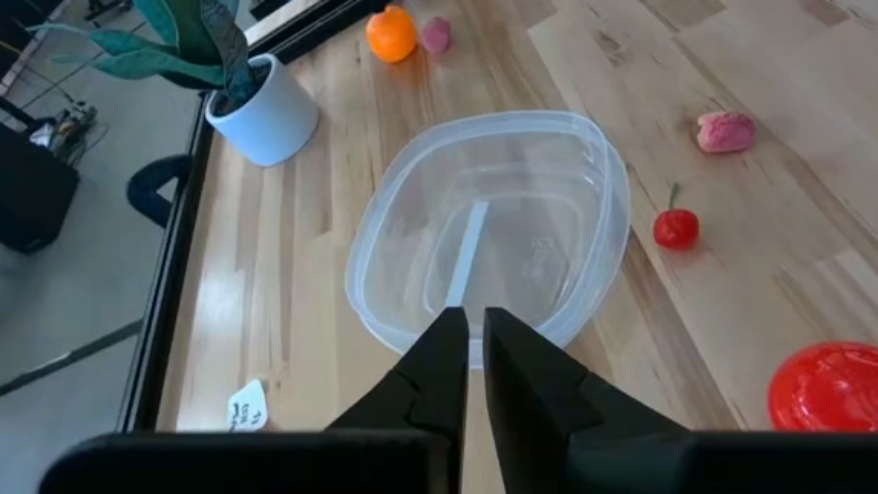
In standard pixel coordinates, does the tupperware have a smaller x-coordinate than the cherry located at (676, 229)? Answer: yes
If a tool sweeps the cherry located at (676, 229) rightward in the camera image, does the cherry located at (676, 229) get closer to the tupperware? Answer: no
